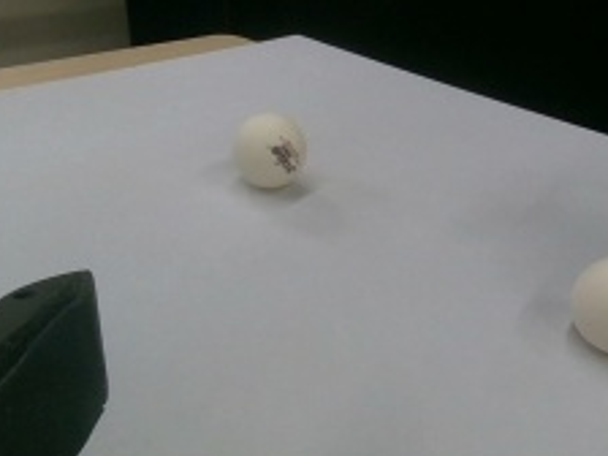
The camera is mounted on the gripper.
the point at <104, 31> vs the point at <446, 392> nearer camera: point at <446, 392>
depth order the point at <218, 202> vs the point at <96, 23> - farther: point at <96, 23>
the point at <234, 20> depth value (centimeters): 137.3
